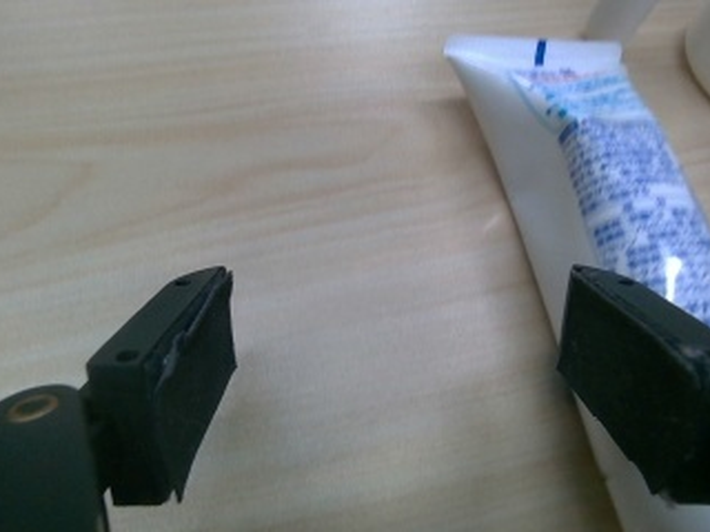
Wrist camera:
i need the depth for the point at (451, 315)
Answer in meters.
Depth: 0.136 meters.
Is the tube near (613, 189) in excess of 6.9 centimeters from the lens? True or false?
True.
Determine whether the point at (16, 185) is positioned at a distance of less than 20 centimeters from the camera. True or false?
True.
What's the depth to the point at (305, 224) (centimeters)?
Maybe 14.3 centimeters.
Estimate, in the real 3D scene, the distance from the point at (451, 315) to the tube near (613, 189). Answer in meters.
~0.052 meters
